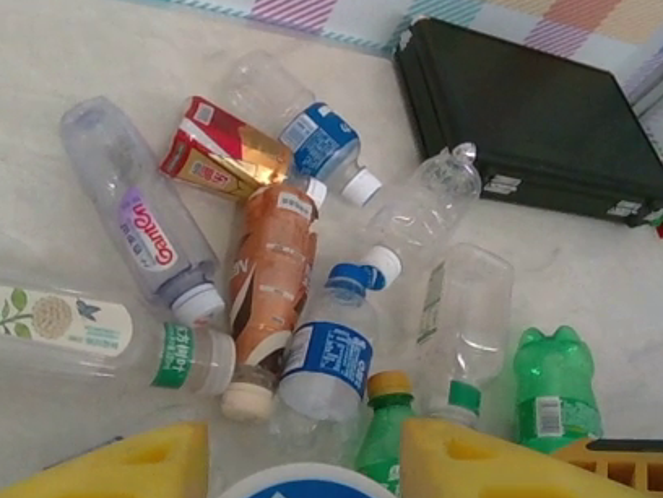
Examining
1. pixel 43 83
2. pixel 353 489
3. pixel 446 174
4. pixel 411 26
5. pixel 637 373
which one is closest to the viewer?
pixel 353 489

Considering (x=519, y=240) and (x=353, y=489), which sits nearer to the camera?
(x=353, y=489)

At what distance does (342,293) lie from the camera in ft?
1.512

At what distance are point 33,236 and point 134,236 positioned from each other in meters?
0.077

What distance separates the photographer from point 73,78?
51.8 cm

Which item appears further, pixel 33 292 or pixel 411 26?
pixel 411 26

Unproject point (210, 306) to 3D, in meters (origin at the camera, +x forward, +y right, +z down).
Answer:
(0.416, -0.079, 0.037)

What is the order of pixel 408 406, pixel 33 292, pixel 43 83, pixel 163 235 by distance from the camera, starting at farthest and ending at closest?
pixel 43 83, pixel 408 406, pixel 163 235, pixel 33 292

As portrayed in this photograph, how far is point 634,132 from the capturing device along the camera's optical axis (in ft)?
2.448

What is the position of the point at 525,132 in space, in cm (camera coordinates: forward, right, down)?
(64.5, 19.5, -11.7)

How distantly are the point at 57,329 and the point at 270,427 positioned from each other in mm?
153

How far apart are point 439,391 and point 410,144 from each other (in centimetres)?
28.9

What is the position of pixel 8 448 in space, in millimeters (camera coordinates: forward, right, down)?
(358, -183, 113)

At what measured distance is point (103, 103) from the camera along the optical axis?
0.452 m

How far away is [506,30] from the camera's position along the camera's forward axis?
788 millimetres

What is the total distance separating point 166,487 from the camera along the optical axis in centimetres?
7.0

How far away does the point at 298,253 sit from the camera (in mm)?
449

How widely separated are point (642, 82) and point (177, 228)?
0.783 m

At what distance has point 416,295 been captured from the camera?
0.557 metres

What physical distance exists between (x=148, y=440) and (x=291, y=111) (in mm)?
468

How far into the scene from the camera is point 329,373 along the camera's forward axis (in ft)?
1.342

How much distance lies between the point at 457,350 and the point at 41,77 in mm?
395

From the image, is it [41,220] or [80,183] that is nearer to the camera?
[41,220]
